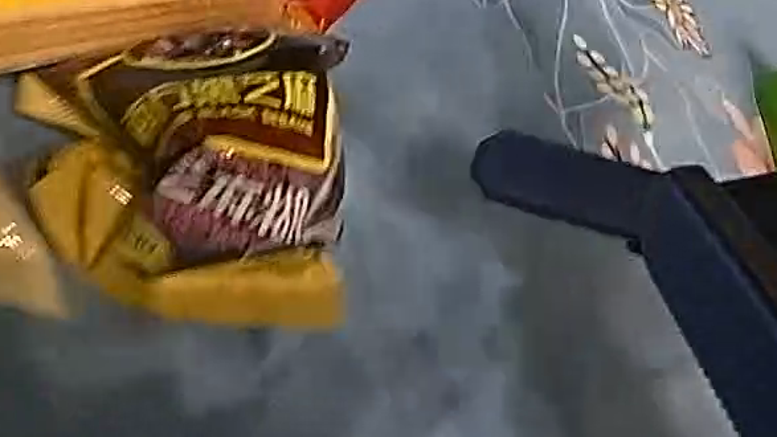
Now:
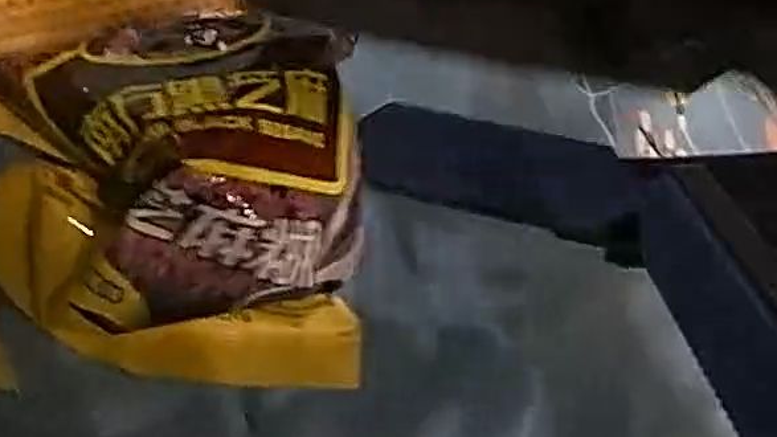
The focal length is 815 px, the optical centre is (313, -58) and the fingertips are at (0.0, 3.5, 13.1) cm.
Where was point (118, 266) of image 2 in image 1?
[151, 224]
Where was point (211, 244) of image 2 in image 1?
[222, 206]
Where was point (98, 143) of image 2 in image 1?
[136, 128]
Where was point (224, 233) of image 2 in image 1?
[232, 198]
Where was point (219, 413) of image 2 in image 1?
[230, 364]
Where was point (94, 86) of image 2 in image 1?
[134, 84]
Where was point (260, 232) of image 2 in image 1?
[260, 197]
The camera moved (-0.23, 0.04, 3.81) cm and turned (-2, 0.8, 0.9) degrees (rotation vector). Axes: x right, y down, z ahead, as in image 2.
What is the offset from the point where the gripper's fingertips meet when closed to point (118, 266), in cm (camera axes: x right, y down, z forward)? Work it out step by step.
Match in image 1: (151, 224)
Lens distortion: too large to triangulate
Depth by eye ≈ 11.4 cm
Right of the camera ≈ -2.9 cm
Down from the camera ≈ 4.9 cm
Offset = (right, down, depth) - fingertips = (-2.9, 4.9, 11.4) - (0.0, 3.5, 13.1) = (-2.9, 1.4, -1.7) cm
Between the fingers? maybe
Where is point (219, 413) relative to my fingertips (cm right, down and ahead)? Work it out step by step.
Match in image 1: (230, 364)
Lens distortion: too large to triangulate
Depth by eye ≈ 12.2 cm
Right of the camera ≈ -1.6 cm
Down from the camera ≈ 8.1 cm
Offset = (right, down, depth) - fingertips = (-1.6, 8.1, 12.2) - (0.0, 3.5, 13.1) = (-1.6, 4.6, -0.9) cm
Between the fingers? no
